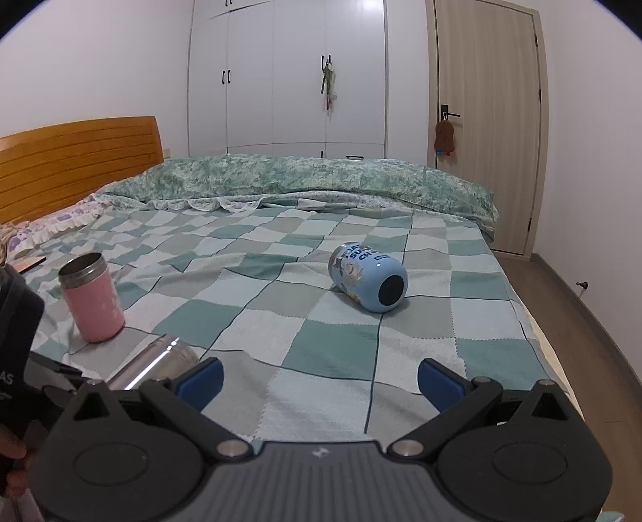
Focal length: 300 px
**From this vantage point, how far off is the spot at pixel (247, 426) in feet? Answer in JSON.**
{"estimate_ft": 0.8}

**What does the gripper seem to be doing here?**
It seems to be getting ready to pick up or move one of the cups or bottles.

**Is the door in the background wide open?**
No, it is closed.

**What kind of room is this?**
It is a bedroom with white walls and a wooden floor.

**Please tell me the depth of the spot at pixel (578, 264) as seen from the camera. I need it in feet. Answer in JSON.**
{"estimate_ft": 4.3}

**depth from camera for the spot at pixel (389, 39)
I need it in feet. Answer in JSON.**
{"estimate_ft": 5.0}

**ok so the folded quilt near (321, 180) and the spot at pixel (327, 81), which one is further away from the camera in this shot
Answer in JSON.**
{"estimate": "spot at pixel (327, 81)"}

